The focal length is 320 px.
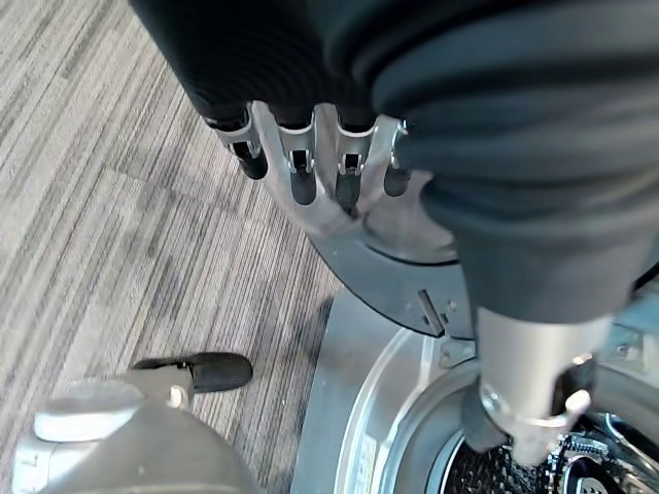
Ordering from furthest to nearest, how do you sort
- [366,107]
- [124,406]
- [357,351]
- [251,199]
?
[251,199], [357,351], [124,406], [366,107]

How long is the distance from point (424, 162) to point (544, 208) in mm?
23

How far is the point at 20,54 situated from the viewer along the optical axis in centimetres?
56.9

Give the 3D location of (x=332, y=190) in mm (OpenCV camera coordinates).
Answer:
(-3, -54, 227)

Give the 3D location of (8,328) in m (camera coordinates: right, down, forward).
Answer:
(-0.507, 0.096, 0.496)

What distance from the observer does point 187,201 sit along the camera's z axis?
0.621 meters

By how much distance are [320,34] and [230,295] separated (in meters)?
0.599

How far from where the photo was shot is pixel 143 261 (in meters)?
0.576

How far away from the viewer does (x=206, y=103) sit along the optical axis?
0.089m

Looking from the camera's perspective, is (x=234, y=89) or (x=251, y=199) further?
(x=251, y=199)

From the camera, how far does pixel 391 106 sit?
0.064 meters

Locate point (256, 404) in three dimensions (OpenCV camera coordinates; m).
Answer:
(-0.147, 0.256, 0.599)

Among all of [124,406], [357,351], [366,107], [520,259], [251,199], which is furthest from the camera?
[251,199]

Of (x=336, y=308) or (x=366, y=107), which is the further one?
(x=336, y=308)

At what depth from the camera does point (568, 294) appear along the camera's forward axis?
61 millimetres

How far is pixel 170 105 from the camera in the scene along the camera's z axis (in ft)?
2.113

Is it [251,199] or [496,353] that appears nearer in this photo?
[496,353]

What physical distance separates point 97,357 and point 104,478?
436 millimetres

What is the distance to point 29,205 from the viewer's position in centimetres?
53.5

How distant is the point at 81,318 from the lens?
53.1 centimetres

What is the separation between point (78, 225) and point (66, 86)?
0.880 ft

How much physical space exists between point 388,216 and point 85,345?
21.49 inches

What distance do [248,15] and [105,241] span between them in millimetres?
631
